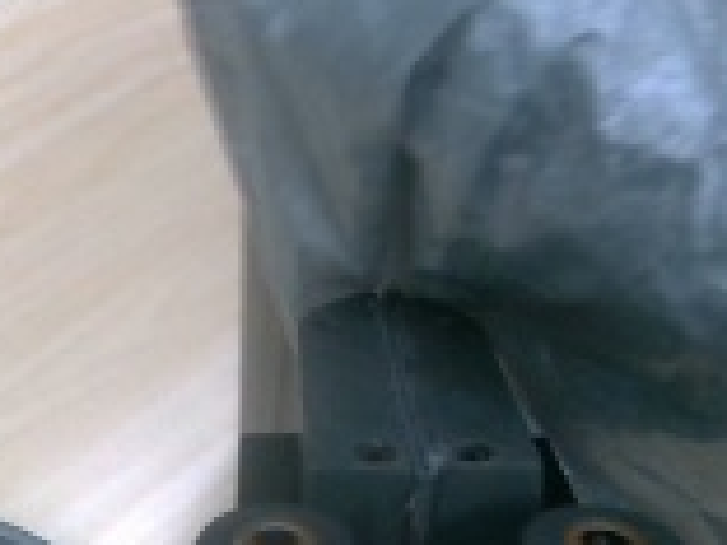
Input: Please report the distance between the lens and pixel (389,361). (Unit: inches) Leave out the unit.
Output: 3.8
Input: How much more distant from the viewpoint is pixel (104,295) than pixel (528,449), in inches? Leave out the unit.
Output: 11.0
Input: Estimate how far pixel (528,449) lies from pixel (90,444) in the physical scene. (Unit: inches) Leave out the unit.
Output: 10.6
Input: Compute the depth of pixel (6,519) in camera coordinates. (Unit: inches) Leave out the unit.
Output: 12.2
Input: Estimate how far from the lens pixel (305,505) is. (Unit: inches) Leave out the unit.
Output: 3.2
Input: depth from camera for pixel (90,444)
(Unit: inches) Leave out the unit.
Output: 13.0
Input: How far does the camera sit from pixel (514,482), in inches? Leave out the unit.
Output: 3.2
